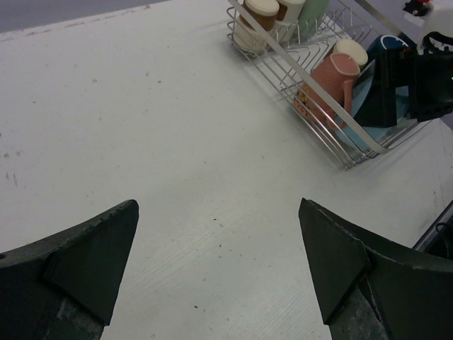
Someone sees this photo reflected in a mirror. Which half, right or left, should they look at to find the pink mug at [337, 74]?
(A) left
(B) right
A

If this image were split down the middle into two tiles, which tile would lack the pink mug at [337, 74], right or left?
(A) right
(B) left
B

